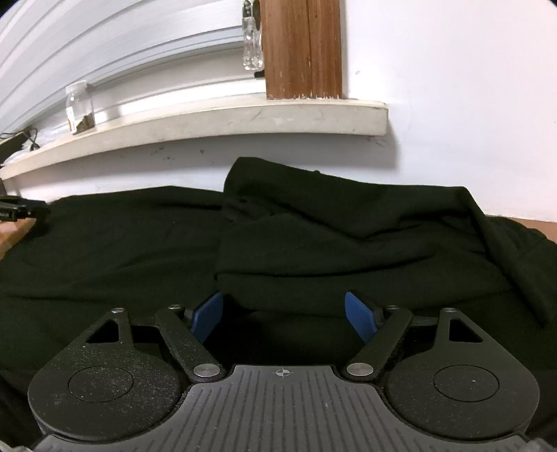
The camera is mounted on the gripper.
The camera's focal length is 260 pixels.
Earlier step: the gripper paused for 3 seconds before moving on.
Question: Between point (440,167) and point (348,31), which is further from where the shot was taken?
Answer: point (440,167)

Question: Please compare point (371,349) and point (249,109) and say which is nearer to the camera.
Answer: point (371,349)

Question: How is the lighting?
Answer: Bright and fairly even

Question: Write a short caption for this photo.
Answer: A dark gripper reaches over rumpled black cloth below a pale ledge.

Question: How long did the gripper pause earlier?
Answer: The gripper paused for 3 seconds.

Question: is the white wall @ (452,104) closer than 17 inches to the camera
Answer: Yes

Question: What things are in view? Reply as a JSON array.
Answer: ["black cloth", "gripper", "white ledge", "wooden post", "small glass jar", "white wall"]

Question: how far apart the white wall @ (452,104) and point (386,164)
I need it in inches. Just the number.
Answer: 3.7

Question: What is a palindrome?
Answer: A palindrome is a word or phrase that reads the same forwards and backwards.

